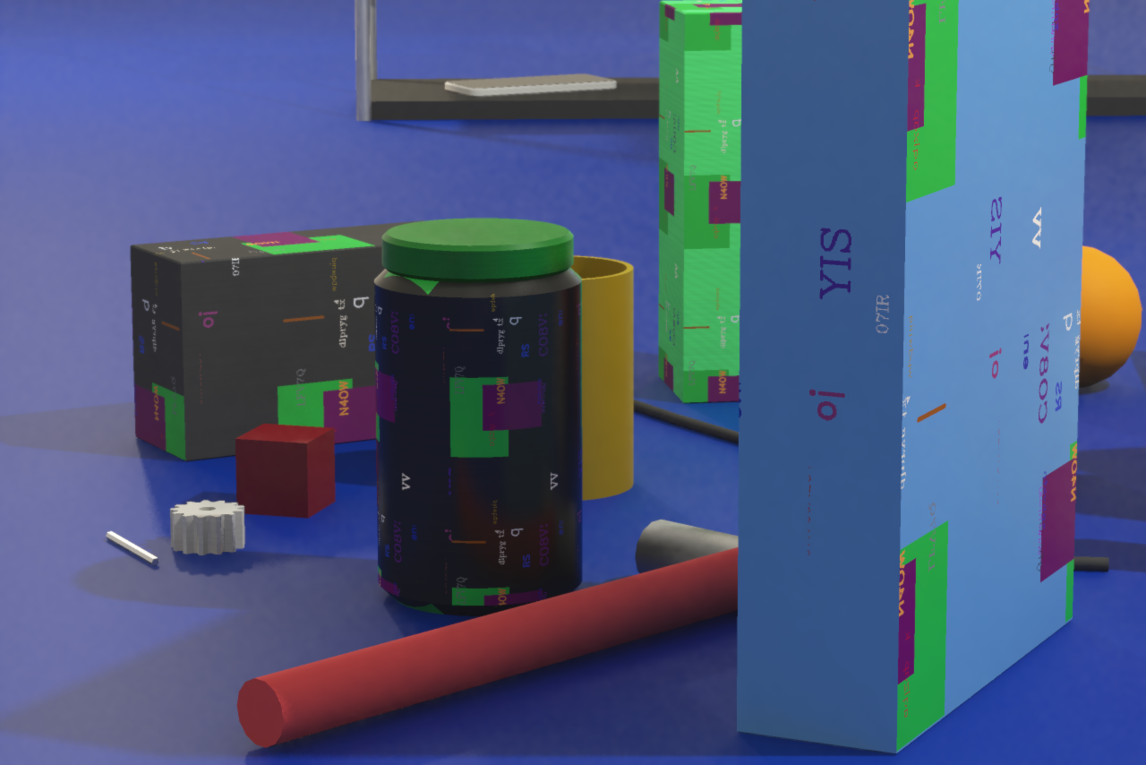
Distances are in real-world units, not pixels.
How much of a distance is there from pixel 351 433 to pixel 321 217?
772 millimetres

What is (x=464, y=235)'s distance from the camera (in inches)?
53.69

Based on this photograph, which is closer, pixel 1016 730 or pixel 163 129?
pixel 1016 730

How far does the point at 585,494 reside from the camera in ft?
5.14

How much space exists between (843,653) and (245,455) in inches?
17.01

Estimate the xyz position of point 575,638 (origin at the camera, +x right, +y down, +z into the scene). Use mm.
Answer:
(1, 98, 1287)

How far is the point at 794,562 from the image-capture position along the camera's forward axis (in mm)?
1188

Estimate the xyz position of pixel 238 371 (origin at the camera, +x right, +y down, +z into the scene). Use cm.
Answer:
(-16.4, -0.5, 165.4)

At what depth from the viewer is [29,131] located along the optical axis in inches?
116.16

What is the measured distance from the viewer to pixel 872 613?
1.18 m

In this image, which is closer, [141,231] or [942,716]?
[942,716]

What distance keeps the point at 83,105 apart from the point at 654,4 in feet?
3.97

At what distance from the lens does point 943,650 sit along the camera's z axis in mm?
1219

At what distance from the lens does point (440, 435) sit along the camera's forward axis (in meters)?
1.35

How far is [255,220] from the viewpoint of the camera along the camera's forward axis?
242.9 cm

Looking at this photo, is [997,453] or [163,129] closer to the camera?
[997,453]

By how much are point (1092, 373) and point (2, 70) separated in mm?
1893
